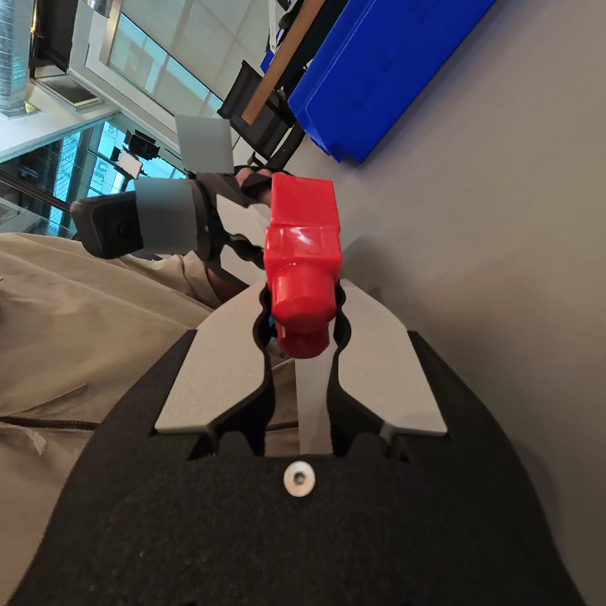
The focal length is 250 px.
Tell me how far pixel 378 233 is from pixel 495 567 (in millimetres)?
248

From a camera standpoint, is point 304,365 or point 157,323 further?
point 157,323

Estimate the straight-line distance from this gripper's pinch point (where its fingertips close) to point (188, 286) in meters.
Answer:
0.350

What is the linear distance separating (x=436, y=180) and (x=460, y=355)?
0.527 feet

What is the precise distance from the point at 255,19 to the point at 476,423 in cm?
550.8

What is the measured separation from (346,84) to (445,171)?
0.528 ft

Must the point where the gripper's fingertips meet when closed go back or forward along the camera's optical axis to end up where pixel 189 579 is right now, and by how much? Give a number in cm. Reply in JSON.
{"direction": "back", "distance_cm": 10.6}

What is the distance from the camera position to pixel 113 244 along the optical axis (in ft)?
0.643

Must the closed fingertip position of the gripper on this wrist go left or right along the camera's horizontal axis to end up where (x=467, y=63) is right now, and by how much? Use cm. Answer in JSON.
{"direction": "right", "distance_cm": 17.0}

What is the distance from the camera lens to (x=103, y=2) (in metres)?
3.086

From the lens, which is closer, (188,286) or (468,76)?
(468,76)

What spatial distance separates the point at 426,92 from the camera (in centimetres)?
29.9

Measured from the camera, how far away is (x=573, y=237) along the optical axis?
12.9 centimetres

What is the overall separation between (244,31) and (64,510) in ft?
18.118

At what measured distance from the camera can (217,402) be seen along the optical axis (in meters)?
0.067

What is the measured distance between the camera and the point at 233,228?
199mm

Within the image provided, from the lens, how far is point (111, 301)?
32.5 cm

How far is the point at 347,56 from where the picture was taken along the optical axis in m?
0.266

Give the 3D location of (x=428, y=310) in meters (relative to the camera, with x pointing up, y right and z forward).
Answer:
(-0.005, 0.086, 0.175)

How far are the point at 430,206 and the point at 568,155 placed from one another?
0.083 metres

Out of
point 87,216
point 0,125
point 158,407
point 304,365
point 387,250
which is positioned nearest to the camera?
point 158,407

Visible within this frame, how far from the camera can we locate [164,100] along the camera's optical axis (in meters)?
4.265

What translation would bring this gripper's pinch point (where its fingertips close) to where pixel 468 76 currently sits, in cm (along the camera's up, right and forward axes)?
(21.3, 16.4, 10.6)

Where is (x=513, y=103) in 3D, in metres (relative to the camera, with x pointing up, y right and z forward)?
(0.153, 0.161, 0.194)

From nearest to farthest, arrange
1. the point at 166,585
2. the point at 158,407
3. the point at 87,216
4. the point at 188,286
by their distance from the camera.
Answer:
the point at 166,585 < the point at 158,407 < the point at 87,216 < the point at 188,286

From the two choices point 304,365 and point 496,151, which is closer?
point 496,151

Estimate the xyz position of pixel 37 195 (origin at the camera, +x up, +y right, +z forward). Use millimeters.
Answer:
(537, -1327, 1270)
